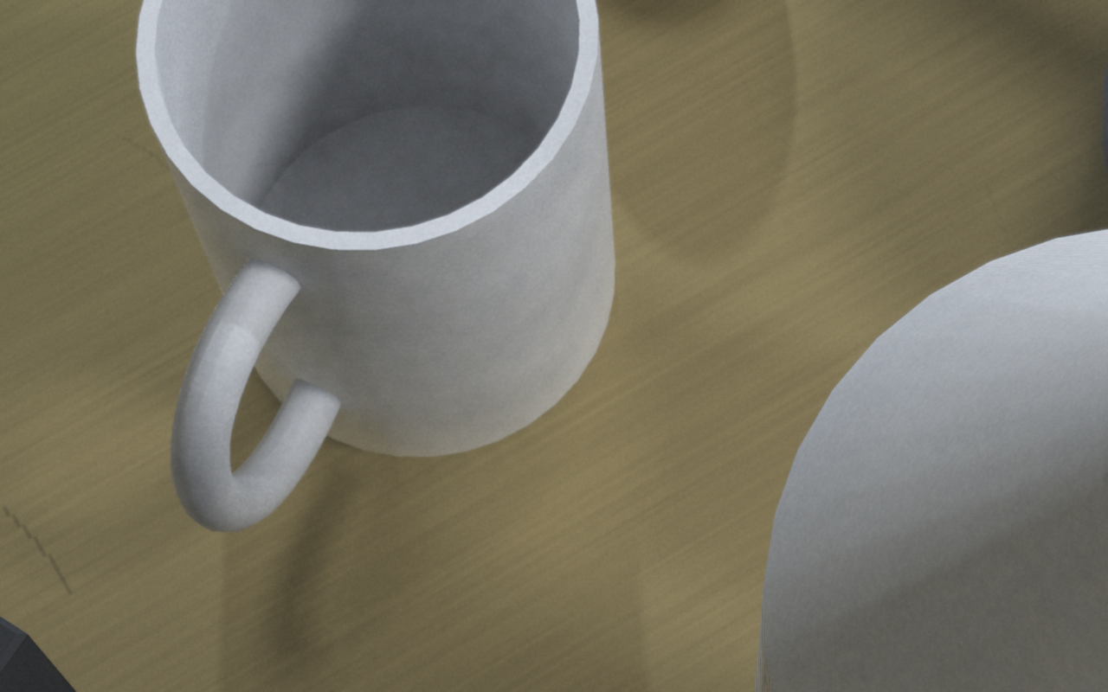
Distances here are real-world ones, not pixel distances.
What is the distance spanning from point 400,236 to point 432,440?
3.75 inches

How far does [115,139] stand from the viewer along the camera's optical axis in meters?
0.580

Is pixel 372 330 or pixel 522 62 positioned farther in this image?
pixel 522 62

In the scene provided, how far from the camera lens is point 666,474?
55.0cm

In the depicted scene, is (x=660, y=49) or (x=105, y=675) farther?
(x=660, y=49)

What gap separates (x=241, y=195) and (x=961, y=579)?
30.6 cm

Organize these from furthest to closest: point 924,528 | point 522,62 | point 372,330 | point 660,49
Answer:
point 660,49 > point 522,62 > point 372,330 > point 924,528

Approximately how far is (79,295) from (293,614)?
79 mm

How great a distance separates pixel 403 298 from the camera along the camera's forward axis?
47.7 cm

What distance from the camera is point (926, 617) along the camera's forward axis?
0.273 metres

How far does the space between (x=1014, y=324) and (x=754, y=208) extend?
288 millimetres

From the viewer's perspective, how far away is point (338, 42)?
0.543 meters

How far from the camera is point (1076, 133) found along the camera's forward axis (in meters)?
0.571

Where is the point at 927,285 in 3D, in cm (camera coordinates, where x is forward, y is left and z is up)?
(56.1, -7.3, 1.2)

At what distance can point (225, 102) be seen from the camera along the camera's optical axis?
0.525 meters

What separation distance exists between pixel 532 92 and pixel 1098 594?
310 millimetres

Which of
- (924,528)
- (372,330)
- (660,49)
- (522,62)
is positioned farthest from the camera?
(660,49)

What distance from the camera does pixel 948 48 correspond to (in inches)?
22.79

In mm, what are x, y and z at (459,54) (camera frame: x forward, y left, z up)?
(551, 18, 56)

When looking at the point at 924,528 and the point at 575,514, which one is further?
the point at 575,514

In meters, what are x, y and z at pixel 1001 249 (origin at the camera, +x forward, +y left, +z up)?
(0.563, -0.088, 0.019)

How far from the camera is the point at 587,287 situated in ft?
1.725

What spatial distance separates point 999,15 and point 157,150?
6.76 inches
